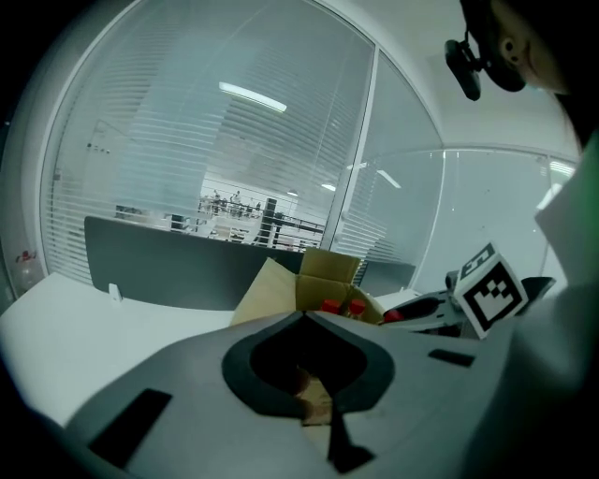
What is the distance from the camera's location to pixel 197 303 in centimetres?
36.9

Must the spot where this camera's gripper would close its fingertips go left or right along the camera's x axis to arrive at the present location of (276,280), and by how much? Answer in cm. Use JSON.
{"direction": "left", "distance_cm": 6.3}

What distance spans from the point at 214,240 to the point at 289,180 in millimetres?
309

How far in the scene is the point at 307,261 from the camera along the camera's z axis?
39.5 cm

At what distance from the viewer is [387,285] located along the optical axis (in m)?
0.853

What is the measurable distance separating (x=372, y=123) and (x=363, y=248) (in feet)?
2.056

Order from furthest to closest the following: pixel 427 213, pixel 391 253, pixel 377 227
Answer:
pixel 427 213 → pixel 391 253 → pixel 377 227

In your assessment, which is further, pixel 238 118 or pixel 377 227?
pixel 377 227

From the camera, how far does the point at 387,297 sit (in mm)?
887

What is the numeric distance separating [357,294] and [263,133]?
58.7 cm

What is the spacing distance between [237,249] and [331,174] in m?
0.440

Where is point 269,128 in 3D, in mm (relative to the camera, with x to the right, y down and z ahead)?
(-105, -362, 383)

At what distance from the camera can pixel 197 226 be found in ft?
1.264

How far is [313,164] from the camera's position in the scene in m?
0.478

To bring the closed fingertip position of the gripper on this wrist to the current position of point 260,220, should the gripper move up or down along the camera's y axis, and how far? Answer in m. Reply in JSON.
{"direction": "up", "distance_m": 0.119}

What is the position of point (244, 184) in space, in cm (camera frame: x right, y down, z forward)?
(-17.9, -17.5, 41.2)

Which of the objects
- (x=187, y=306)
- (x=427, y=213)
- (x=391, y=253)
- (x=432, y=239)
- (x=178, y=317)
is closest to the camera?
(x=178, y=317)

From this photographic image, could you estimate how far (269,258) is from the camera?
0.386 meters

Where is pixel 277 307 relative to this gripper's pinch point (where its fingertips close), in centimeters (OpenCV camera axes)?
(-4.7, 5.7, 10.5)

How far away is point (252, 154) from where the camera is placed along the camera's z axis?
0.393 m

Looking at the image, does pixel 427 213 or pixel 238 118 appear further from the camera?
pixel 427 213

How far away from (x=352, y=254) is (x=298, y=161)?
479mm

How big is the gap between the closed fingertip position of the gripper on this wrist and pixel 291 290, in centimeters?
20.3

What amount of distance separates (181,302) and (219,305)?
0.414 feet

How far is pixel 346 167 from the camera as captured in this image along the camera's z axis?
530 millimetres

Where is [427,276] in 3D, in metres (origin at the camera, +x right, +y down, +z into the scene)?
(1.253, 0.367, 1.106)
